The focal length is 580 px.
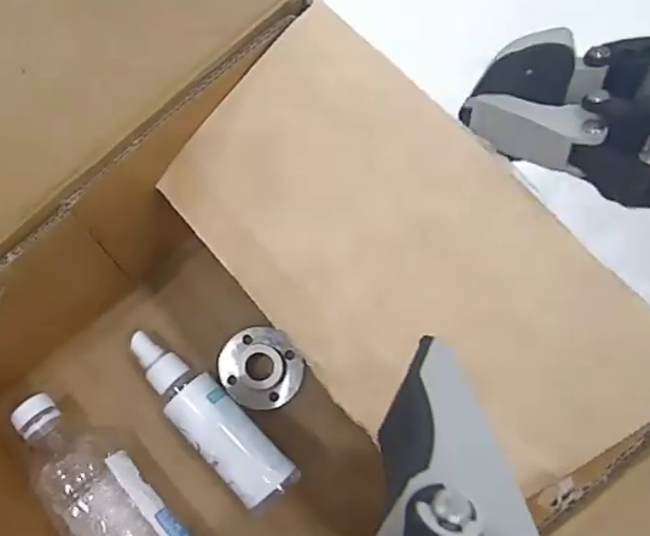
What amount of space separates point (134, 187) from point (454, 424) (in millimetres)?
232

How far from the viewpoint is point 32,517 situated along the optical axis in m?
0.315

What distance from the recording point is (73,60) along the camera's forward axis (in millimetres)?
241

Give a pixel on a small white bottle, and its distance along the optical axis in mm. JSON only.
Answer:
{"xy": [215, 432], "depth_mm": 353}

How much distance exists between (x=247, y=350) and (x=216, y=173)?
0.129 metres

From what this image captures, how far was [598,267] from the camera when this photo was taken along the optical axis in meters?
0.270

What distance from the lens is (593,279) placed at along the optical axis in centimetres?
26.9

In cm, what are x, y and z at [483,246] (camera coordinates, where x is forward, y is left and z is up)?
(27.8, -6.4, 0.8)

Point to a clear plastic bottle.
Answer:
(112, 529)

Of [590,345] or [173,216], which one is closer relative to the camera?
[590,345]

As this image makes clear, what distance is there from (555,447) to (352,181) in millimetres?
140

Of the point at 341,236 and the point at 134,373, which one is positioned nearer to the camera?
the point at 341,236

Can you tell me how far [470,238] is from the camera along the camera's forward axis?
27.9cm

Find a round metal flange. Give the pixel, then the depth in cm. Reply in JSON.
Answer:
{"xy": [261, 370], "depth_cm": 38.5}

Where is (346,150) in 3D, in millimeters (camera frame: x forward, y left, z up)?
(288, -9, 54)

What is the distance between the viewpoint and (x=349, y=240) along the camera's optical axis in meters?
0.289

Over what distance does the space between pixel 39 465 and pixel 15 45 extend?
0.877ft

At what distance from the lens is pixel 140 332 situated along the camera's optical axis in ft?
1.241

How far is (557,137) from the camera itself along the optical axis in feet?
0.884

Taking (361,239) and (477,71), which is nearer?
(361,239)
